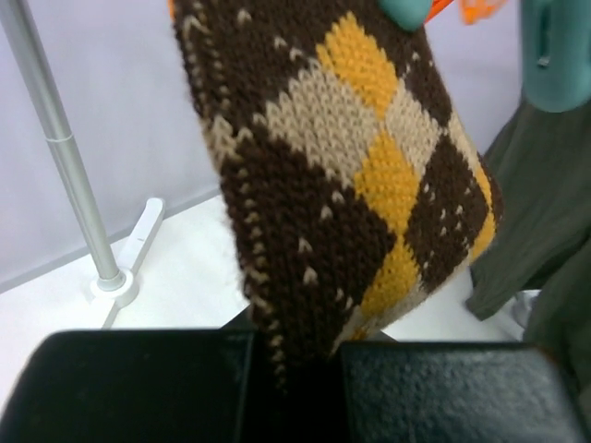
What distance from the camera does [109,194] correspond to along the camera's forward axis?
571mm

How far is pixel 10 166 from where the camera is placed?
44.8 centimetres

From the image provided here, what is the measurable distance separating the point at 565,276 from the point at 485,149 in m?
0.324

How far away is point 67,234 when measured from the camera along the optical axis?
555mm

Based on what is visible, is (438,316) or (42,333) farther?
(438,316)

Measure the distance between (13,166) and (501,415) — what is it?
0.574 m

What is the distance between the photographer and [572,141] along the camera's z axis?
15.70 inches

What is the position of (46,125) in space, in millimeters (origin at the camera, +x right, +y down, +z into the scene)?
(-233, -88, 327)

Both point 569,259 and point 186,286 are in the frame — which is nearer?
point 569,259

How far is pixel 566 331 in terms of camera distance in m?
0.434

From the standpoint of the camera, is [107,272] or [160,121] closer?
[107,272]

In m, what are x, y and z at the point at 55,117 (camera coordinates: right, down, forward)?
(-0.221, -0.095, 0.322)

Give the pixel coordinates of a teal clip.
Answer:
(406, 11)

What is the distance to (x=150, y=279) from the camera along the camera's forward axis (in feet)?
1.767

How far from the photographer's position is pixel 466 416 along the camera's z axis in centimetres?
2.9

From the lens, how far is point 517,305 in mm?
515

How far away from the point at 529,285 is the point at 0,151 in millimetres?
684

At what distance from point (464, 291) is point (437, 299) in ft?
0.172

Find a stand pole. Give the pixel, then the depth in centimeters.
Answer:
(65, 157), 35.0 centimeters

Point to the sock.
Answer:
(351, 175)
